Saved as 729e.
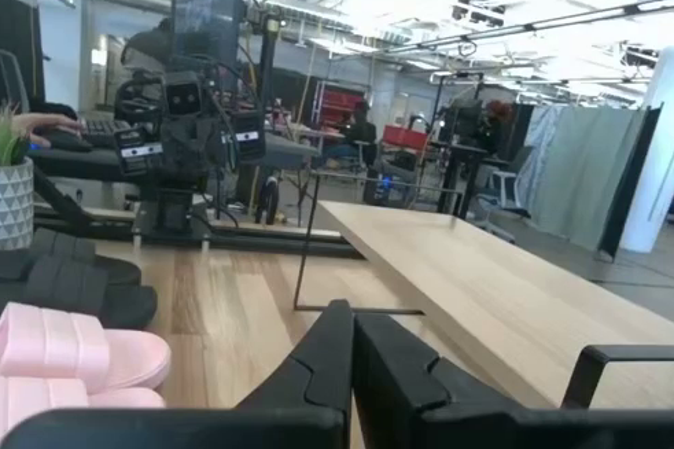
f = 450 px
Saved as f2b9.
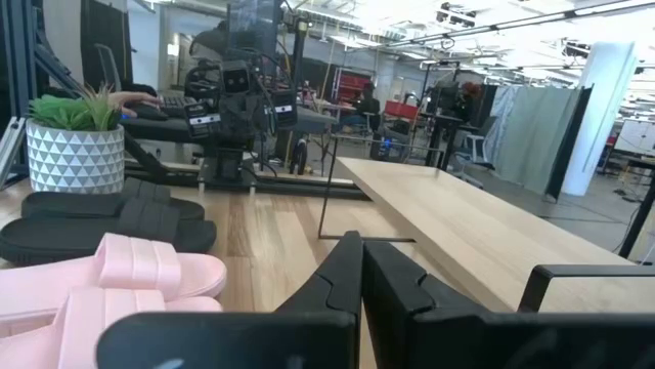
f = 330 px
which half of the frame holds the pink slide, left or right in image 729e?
Left
